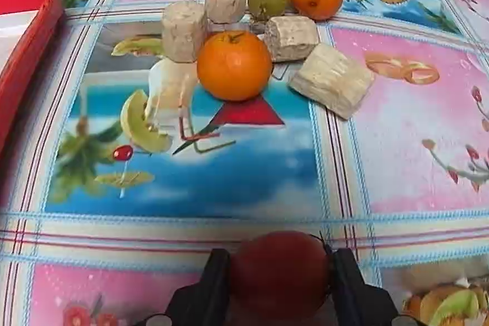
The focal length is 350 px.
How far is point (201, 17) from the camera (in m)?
0.152
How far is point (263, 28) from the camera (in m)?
0.192
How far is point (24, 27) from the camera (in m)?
0.166
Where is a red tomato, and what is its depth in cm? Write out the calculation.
Pixel: (278, 275)
Opposite edges: (231, 275), (330, 275)
Size in pixels = 330 - 231 = 99 px
True size ≈ 3.1 cm
Depth = focal length · true size / size in pixels = 350 · 3.1 / 99 = 11.0 cm
